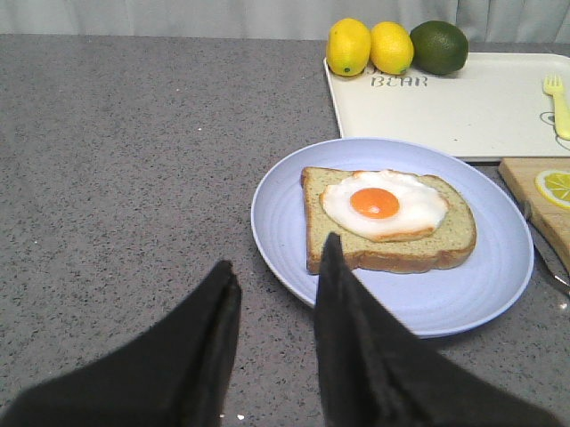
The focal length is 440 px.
<question>Moving the fried egg horizontally to reach the tray at (485, 111): right or left?</question>
<answer>right</answer>
<question>Which horizontal direction must the plate at (438, 302) itself travel to be centred in the picture?</question>
<answer>left</answer>
<question>With respect to the bread, where is the tray at (485, 111) in depth from the camera: farther or closer?</question>
<answer>farther</answer>
